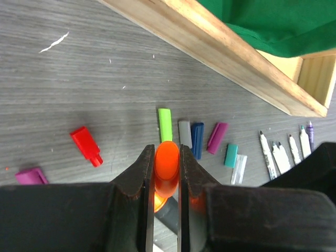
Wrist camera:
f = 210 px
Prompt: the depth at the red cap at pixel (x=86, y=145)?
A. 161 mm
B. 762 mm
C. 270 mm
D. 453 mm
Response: A.

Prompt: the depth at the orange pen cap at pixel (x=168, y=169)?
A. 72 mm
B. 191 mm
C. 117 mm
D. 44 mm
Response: C.

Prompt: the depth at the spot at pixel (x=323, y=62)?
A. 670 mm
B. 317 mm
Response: B.

